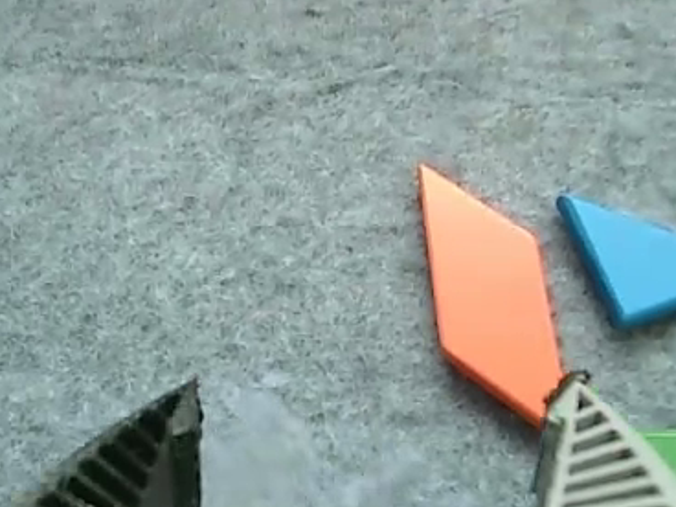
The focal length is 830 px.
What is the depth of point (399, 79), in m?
0.226
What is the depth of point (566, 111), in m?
0.213
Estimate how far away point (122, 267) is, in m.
0.225
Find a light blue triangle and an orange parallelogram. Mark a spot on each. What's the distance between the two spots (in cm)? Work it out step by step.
Light blue triangle: at (653, 274), depth ~ 18.5 cm
Orange parallelogram: at (493, 311), depth ~ 18.9 cm
Gap in the image plane ~ 3.5 cm
Depth gap = 18.9 - 18.5 = 0.4 cm
Distance = sqrt(gap in the image plane**2 + depth gap**2) = sqrt(3.5**2 + 0.4**2) = 3.5 cm
